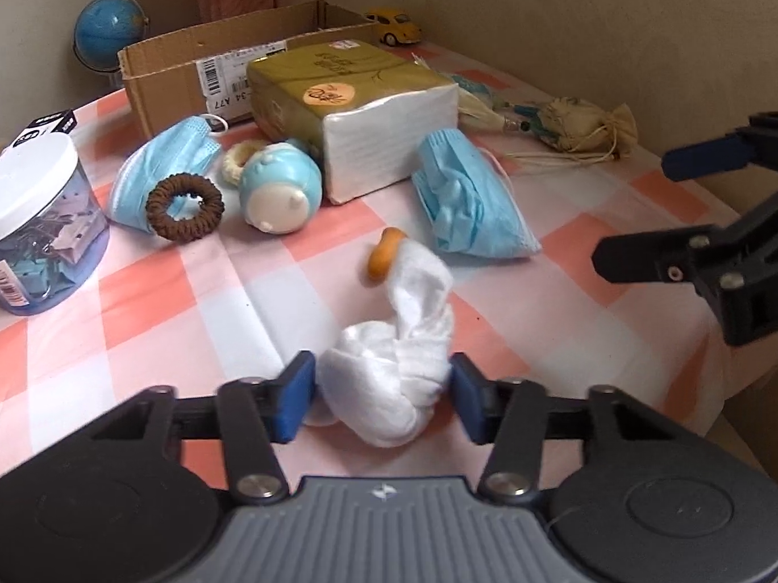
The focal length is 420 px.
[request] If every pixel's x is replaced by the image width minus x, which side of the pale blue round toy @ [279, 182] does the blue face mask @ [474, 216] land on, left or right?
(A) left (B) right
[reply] A
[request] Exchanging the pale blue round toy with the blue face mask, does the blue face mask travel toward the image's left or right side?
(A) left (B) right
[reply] A
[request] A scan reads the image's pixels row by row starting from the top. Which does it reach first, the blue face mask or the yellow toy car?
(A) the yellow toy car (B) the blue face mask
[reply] A
